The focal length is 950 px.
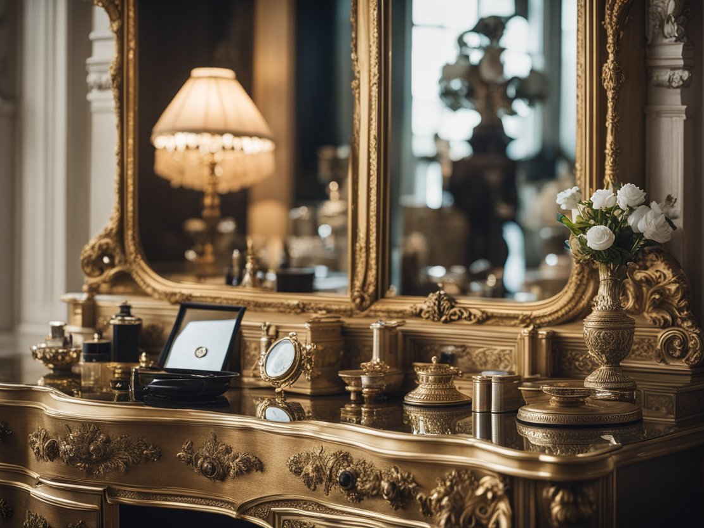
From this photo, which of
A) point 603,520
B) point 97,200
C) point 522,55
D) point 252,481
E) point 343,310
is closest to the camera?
point 603,520

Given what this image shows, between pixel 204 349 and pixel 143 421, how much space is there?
481 millimetres

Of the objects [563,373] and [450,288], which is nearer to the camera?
[563,373]

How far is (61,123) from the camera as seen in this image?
4.36 metres

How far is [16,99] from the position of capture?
179 inches

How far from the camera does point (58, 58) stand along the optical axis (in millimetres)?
4392

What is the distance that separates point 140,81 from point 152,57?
0.13 meters

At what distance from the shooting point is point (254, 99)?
5.36 m

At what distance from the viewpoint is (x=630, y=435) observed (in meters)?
2.28

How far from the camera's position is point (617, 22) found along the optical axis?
2685 millimetres

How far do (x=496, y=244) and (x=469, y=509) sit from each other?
3674 millimetres

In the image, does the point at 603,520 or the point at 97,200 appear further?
the point at 97,200

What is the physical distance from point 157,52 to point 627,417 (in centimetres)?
233

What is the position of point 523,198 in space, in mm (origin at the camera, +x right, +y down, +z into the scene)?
(1177, -447, 6564)

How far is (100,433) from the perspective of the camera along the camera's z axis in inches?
107

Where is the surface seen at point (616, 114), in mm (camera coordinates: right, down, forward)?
(743, -421, 2691)

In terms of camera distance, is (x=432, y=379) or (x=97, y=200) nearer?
(x=432, y=379)

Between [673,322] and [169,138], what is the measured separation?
2.05 m

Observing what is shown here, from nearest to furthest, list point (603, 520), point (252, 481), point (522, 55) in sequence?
point (603, 520) < point (252, 481) < point (522, 55)

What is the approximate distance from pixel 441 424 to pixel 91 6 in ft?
9.59

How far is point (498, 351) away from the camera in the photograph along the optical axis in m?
2.85

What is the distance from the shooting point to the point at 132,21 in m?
3.55

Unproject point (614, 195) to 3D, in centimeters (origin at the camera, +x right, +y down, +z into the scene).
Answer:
(71, -18, 257)
